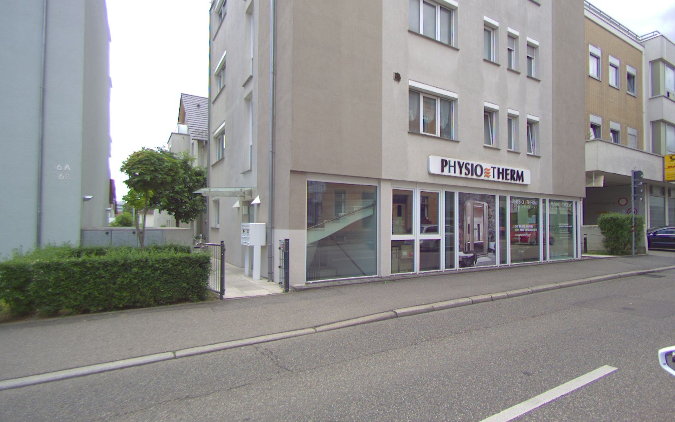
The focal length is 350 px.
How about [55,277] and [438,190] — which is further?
[438,190]

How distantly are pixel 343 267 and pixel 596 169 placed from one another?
54.4 ft

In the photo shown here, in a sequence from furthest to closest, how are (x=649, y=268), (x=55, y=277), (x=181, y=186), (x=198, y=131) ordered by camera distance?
(x=198, y=131) > (x=181, y=186) > (x=649, y=268) > (x=55, y=277)

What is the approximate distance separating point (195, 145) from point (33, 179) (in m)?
15.1

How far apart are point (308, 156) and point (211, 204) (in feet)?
30.1

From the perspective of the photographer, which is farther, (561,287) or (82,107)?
(82,107)

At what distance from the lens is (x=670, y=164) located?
2228cm

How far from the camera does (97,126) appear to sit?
14371mm

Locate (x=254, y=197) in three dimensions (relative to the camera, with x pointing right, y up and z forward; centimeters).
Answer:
(-240, 43, 971)

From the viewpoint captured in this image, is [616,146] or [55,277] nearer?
[55,277]

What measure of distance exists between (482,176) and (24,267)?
11.3 meters

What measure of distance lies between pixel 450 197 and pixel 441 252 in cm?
169

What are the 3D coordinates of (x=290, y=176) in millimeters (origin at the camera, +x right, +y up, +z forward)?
(-1133, 808, 7902)

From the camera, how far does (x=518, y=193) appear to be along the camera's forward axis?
41.7 feet

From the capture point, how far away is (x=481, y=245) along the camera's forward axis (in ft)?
38.0

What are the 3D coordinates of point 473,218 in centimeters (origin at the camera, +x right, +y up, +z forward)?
(437, -16, 1136)

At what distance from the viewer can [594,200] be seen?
25.9 m

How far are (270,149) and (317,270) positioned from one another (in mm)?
3977

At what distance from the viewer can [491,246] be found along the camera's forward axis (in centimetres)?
1184

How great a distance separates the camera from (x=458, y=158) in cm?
1058

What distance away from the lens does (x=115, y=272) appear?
5827 millimetres

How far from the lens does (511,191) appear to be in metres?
12.4

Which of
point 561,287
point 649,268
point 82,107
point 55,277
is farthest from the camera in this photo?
point 649,268
